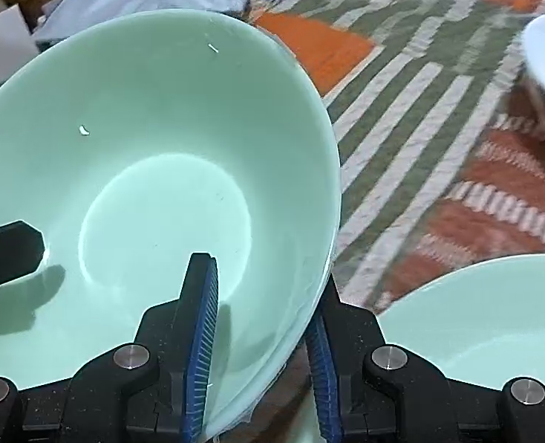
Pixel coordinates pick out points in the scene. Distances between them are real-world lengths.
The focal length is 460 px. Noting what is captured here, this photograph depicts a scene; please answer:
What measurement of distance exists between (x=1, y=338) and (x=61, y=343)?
0.023m

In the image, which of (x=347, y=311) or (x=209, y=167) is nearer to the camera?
(x=347, y=311)

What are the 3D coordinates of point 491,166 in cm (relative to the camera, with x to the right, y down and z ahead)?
(12.1, -2.7, 23.3)

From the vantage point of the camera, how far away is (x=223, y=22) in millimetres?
128

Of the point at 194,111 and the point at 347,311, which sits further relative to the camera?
the point at 194,111

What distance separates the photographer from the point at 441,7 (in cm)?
32.8

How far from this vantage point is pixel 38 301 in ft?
0.487

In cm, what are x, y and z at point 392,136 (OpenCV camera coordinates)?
(7.2, -4.9, 26.3)

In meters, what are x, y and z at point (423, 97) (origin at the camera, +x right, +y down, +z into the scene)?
(0.098, -0.077, 0.277)

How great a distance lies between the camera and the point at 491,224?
20.9 centimetres

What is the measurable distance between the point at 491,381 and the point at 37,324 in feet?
0.569

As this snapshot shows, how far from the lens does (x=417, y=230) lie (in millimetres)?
221

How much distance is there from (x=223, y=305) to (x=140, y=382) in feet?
0.210

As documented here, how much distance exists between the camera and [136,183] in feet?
0.535

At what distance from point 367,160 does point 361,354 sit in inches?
7.47

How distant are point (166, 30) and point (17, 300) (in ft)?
0.358

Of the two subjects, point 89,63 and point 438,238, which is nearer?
point 89,63

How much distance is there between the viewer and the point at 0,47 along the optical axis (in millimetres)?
568

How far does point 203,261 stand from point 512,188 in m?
0.180

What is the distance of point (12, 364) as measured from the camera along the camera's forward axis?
0.436 ft

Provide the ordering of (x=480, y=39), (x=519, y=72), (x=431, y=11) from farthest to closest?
1. (x=431, y=11)
2. (x=480, y=39)
3. (x=519, y=72)

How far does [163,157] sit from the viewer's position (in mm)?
163

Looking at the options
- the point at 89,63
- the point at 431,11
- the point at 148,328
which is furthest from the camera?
the point at 431,11
